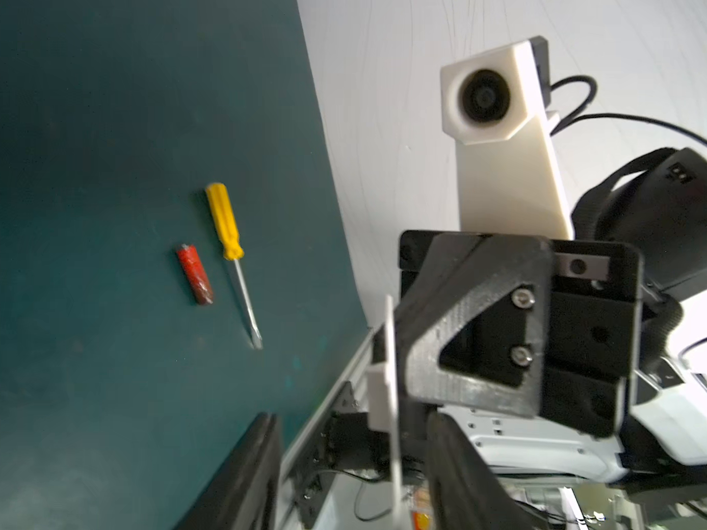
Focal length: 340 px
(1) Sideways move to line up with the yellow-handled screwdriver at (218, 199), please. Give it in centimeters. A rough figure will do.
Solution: 13 cm left.
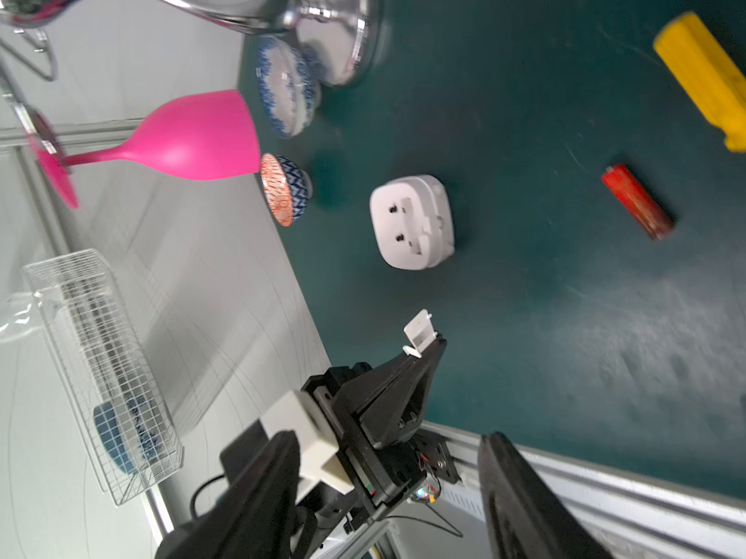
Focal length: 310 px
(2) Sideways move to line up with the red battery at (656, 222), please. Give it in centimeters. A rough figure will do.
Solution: 17 cm right.
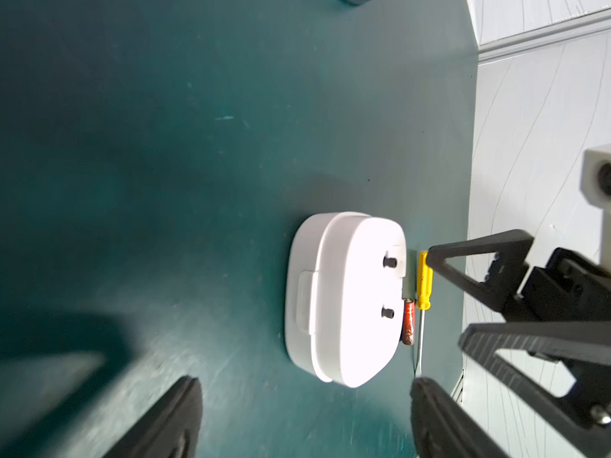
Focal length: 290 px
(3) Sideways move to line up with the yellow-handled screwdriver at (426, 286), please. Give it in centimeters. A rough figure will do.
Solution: 14 cm right.
